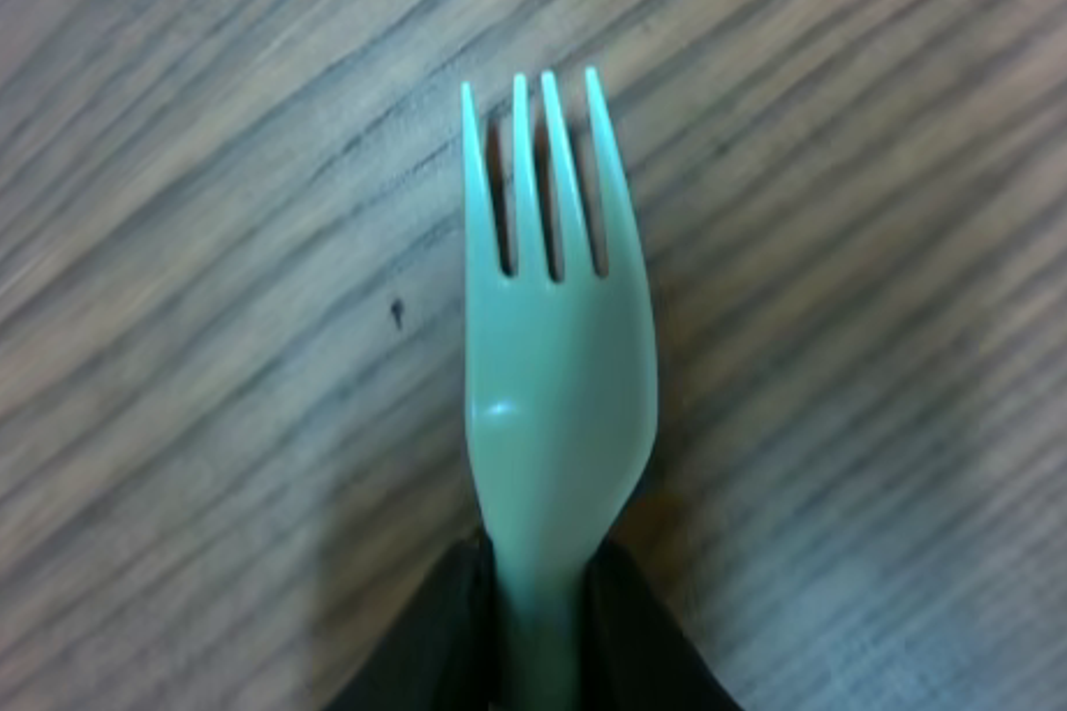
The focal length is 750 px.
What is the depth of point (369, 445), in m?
0.102
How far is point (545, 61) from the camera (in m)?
0.099
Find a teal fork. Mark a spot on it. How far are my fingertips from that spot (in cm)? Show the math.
Where the fingertips would meet: at (526, 585), depth: about 9.5 cm
Teal fork: at (563, 357), depth: about 9.1 cm
Forward = object depth - fingertip depth = 9.1 - 9.5 = -0.4 cm
Right of the fingertips: about 0.5 cm
Down from the fingertips: about -2.9 cm
Distance = sqrt(forward^2 + right^2 + down^2) = sqrt((-0.4)^2 + 0.5^2 + (-2.9)^2) = 3.0 cm
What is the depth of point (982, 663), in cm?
9.9
